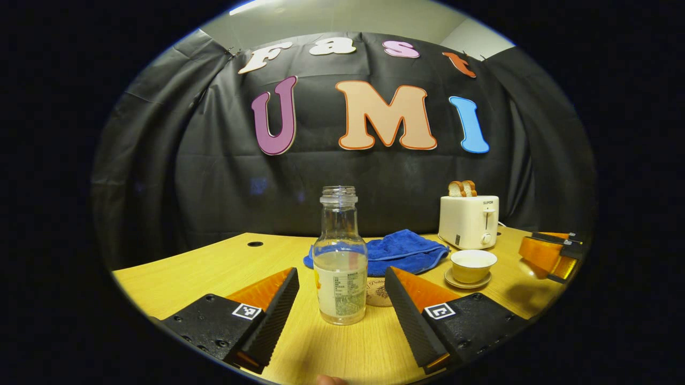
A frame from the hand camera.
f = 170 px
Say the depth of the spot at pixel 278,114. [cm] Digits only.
57.3
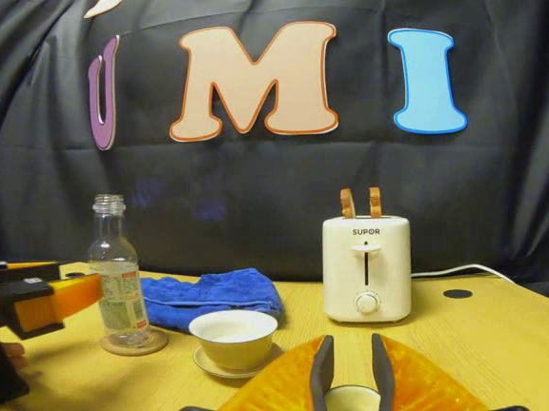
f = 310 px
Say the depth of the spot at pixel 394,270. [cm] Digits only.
36.8
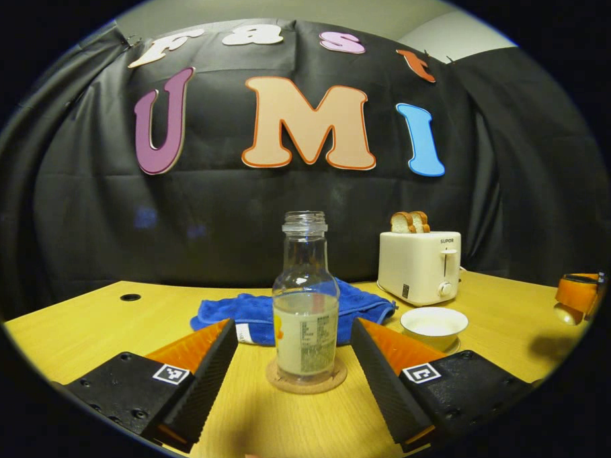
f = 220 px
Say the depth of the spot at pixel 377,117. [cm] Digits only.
53.2
